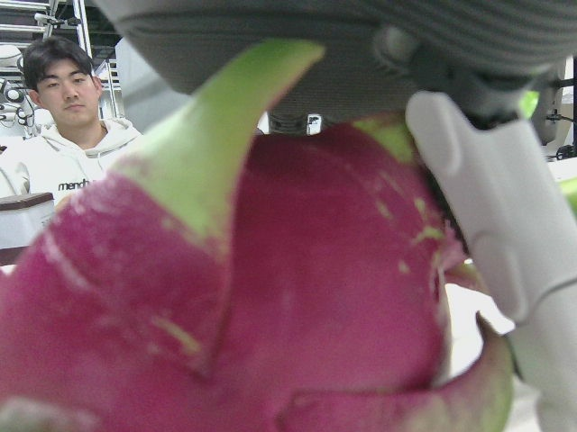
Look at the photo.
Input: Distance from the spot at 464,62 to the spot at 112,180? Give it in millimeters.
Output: 67 mm.
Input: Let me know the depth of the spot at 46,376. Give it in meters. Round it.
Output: 0.07 m.
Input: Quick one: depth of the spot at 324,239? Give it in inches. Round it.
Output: 3 in.
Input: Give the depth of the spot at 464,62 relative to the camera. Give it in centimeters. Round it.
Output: 7 cm.
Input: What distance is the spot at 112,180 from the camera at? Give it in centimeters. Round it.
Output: 8 cm.
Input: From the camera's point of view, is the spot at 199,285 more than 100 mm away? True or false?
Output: False.
